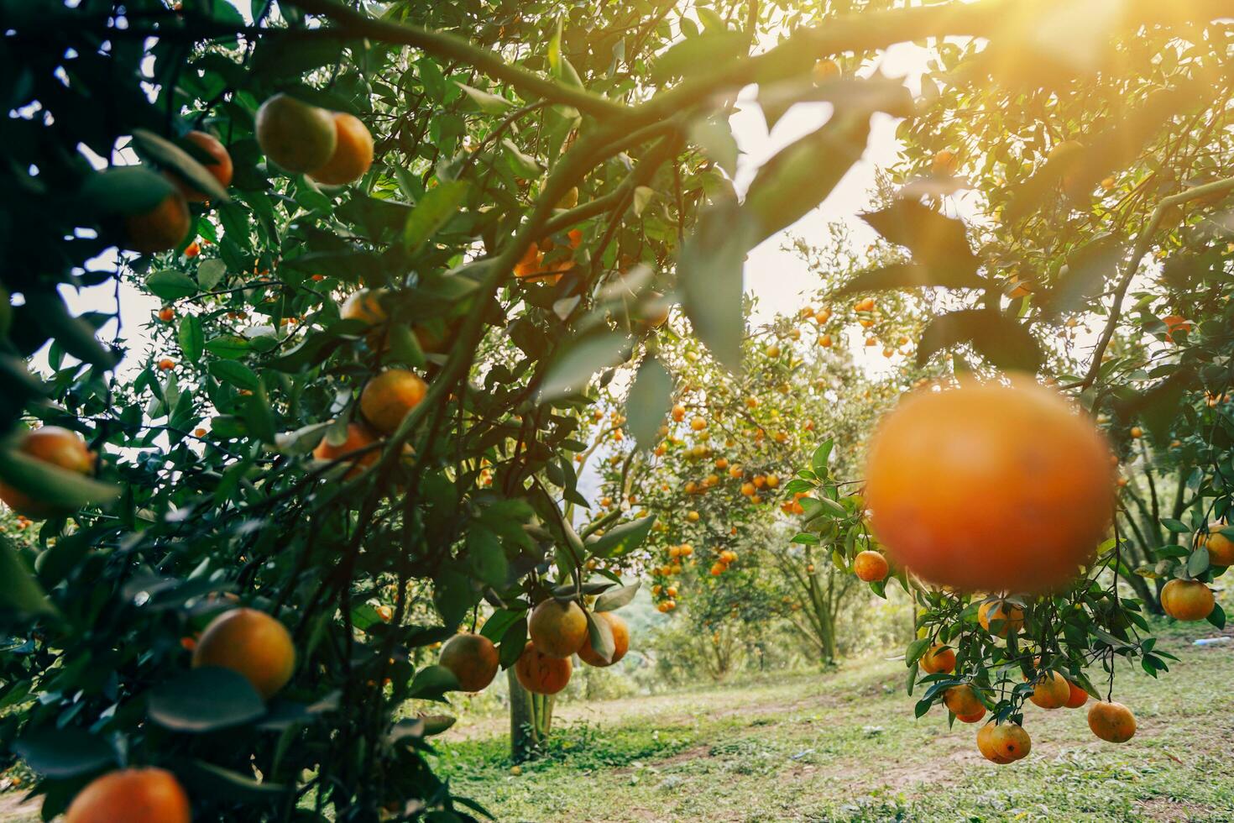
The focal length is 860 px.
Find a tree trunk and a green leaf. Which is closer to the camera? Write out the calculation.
Tree trunk: pixel (527, 720), depth ~ 289.5 cm
Green leaf: pixel (717, 279), depth ~ 42.9 cm
Comparison: 42.9 < 289.5
Answer: green leaf
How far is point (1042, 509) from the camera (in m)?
0.44
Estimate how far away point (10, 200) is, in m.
0.43
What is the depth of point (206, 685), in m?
0.43
